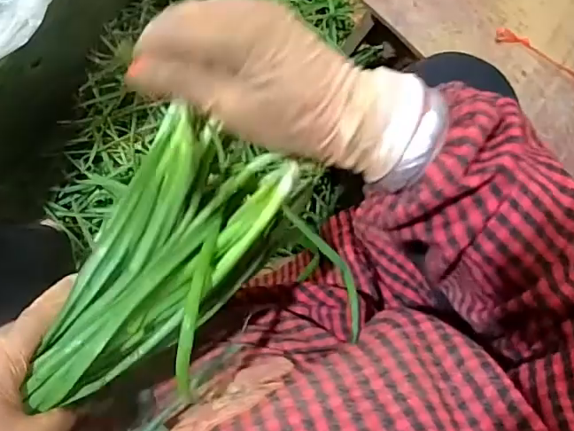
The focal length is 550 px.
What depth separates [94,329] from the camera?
27.0 cm

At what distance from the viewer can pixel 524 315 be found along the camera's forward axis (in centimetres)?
26.4

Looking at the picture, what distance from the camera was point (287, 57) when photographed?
255 millimetres

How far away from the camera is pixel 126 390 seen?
1.215 feet

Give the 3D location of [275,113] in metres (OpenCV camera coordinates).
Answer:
(-0.004, -0.048, 0.258)

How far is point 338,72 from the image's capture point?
0.863ft

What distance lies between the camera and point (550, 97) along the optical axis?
52.4 centimetres

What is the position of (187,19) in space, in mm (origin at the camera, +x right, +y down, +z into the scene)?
(-43, -97, 252)

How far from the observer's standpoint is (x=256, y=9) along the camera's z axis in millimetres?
259

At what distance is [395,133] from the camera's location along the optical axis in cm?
25.7

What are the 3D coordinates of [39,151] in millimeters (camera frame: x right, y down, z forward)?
(-299, -85, 620)

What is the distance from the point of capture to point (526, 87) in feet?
1.701
